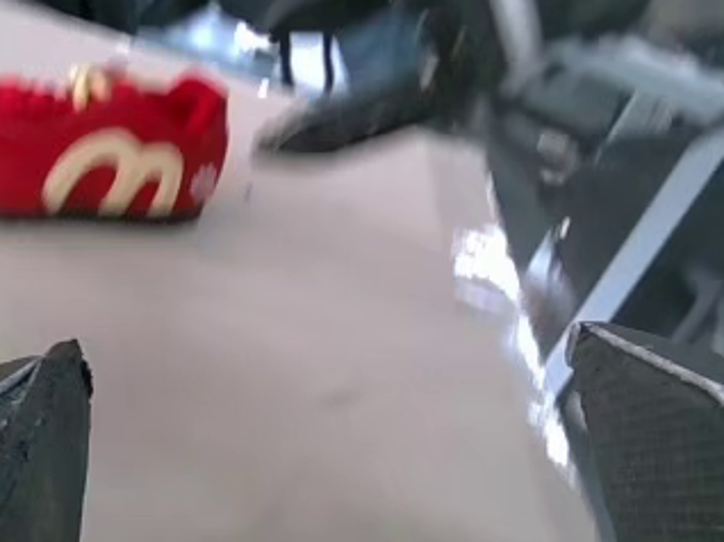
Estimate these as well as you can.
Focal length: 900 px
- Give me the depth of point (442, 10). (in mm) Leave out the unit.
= 332
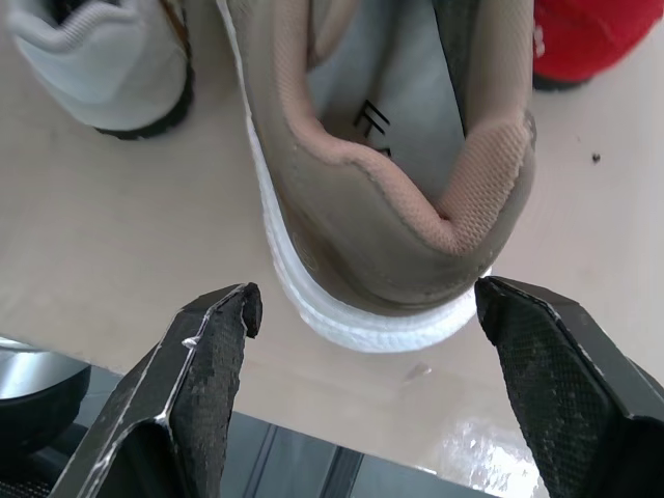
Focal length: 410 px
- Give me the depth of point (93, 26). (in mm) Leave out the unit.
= 139
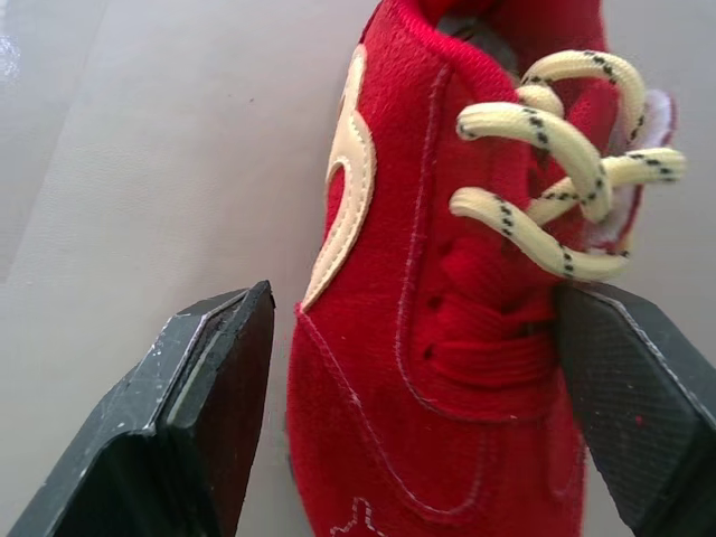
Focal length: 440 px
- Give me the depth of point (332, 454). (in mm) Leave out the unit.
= 93
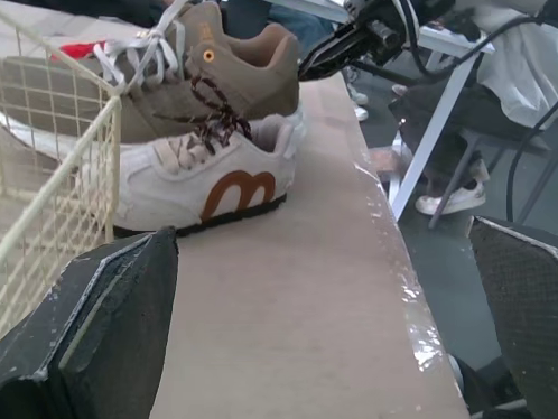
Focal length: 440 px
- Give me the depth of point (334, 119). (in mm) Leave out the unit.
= 521
